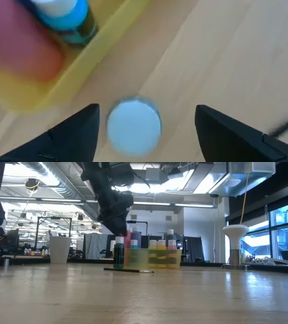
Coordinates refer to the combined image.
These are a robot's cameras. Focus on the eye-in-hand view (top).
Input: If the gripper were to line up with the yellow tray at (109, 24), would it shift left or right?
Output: Compared with the jaws, the yellow tray at (109, 24) is off to the left.
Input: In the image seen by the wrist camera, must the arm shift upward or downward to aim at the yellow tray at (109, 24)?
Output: In my own camera frame, to point at the yellow tray at (109, 24) I have to go up.
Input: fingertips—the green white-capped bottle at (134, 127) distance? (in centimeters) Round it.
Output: The gap from the gripper tips to the green white-capped bottle at (134, 127) is around 1 centimetre.
